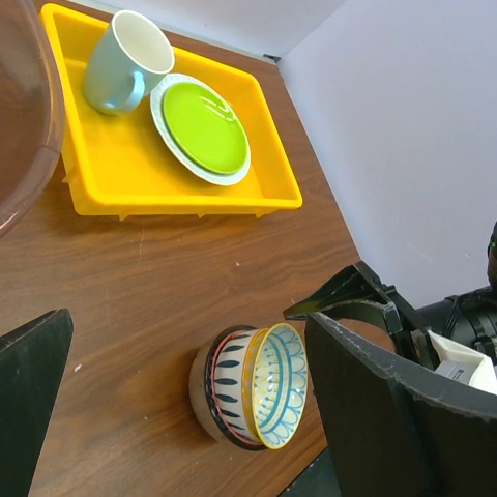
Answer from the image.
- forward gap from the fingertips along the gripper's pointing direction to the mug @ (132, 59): 14.1 in
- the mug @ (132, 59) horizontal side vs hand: Left
